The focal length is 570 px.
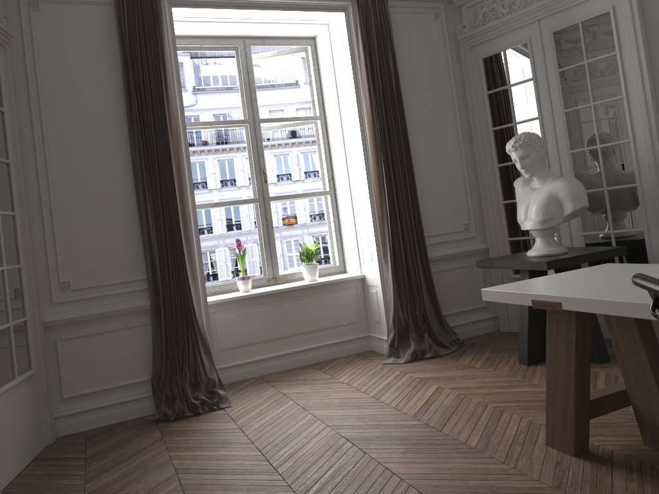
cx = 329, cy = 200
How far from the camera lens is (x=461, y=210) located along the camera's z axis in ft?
17.3

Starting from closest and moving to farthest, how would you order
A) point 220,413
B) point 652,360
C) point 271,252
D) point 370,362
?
point 652,360
point 220,413
point 370,362
point 271,252

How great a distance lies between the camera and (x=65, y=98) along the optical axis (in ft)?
13.3

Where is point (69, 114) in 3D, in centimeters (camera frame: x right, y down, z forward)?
(-186, -61, 406)

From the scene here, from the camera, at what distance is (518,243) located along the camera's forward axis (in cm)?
503

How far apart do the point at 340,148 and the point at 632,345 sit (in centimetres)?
324

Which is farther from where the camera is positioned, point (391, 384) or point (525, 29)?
point (525, 29)

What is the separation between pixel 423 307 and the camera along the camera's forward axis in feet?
15.8

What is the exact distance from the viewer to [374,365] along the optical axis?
4613 mm

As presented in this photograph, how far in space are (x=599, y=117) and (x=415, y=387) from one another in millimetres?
2485

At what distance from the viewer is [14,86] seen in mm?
3833

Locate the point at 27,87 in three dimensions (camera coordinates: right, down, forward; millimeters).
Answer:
(-2104, -794, 3969)

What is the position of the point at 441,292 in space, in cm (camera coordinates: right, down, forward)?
(101, 82, 510)

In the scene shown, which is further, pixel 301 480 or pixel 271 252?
pixel 271 252

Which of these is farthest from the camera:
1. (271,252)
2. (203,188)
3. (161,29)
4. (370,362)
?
(203,188)

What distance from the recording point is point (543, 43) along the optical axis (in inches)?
185

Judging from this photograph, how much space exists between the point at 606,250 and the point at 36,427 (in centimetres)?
394

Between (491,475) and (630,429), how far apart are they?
81 centimetres

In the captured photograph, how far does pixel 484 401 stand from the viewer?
11.2 feet

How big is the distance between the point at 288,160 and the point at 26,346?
516cm

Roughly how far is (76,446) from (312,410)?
1.49m

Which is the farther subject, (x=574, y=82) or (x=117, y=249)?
(x=574, y=82)

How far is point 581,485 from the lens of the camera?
230 cm
